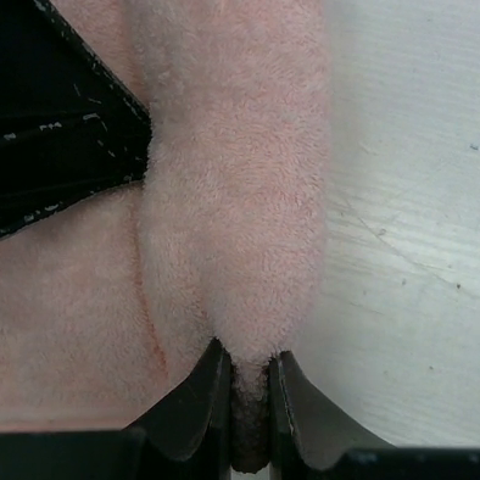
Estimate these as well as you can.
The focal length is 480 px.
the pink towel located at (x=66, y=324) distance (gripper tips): 0.064 m.
